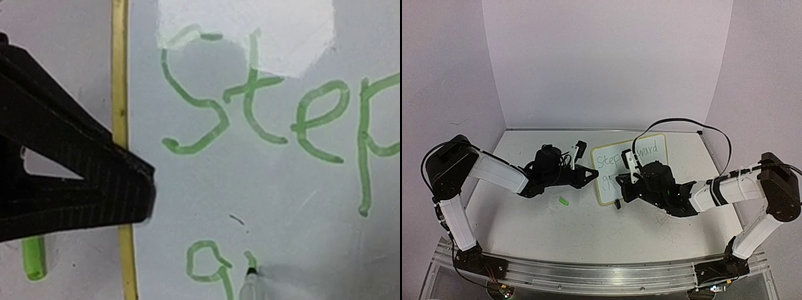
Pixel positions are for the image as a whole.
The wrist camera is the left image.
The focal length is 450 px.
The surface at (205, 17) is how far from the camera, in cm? Maybe 13 cm.
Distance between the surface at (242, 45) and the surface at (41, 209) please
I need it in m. Roughly 0.09 m.
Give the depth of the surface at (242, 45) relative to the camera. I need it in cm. 12 cm or so.
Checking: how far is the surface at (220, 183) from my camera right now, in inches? About 6 in.
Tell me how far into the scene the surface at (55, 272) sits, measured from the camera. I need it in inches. Somewhere near 11 in.
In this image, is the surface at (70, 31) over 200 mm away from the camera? Yes
